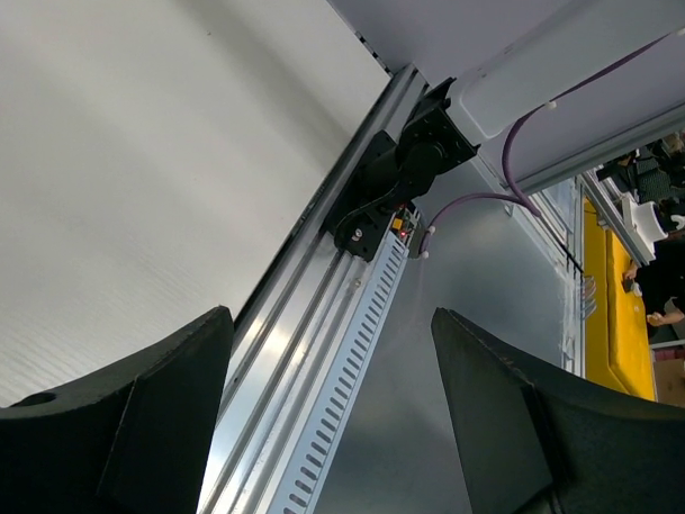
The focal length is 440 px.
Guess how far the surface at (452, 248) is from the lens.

0.628 meters

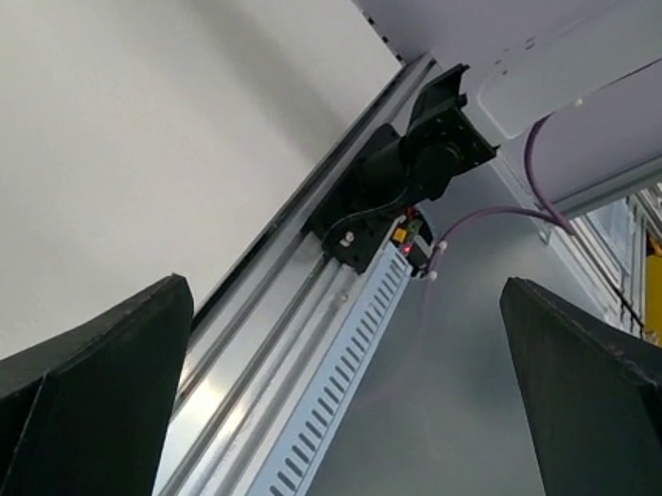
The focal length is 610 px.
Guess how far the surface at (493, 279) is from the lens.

0.713 meters

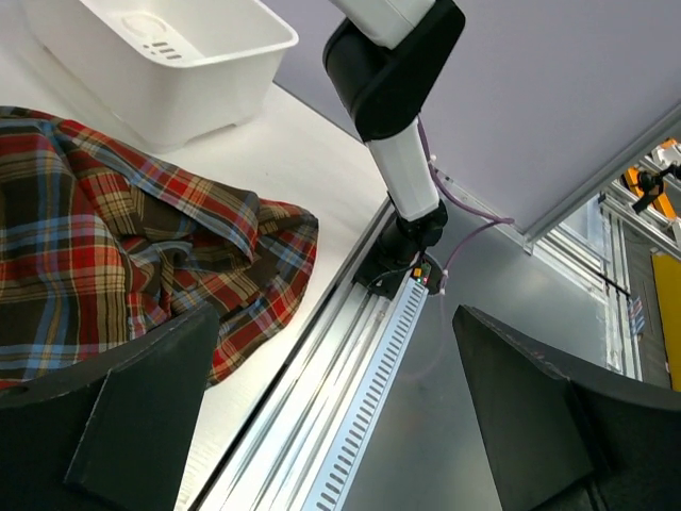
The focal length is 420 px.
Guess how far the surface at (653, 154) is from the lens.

1.197 meters

